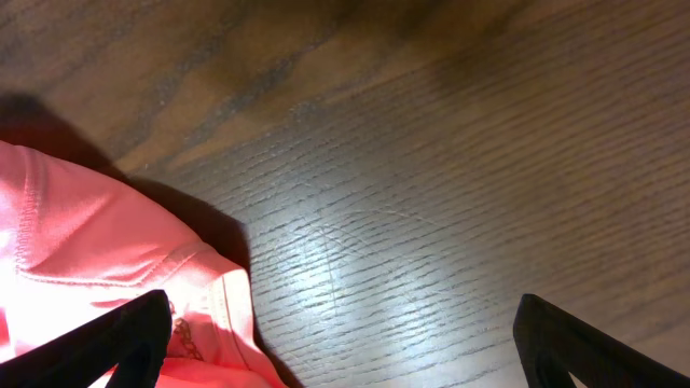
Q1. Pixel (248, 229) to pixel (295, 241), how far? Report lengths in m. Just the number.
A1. 0.023

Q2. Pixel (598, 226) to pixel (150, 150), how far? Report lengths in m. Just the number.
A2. 0.203

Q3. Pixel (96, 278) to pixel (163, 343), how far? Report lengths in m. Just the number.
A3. 0.067

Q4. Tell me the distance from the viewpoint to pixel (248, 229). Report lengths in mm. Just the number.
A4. 164

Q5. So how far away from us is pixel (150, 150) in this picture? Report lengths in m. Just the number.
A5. 0.154

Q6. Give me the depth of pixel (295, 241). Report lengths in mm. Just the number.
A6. 165

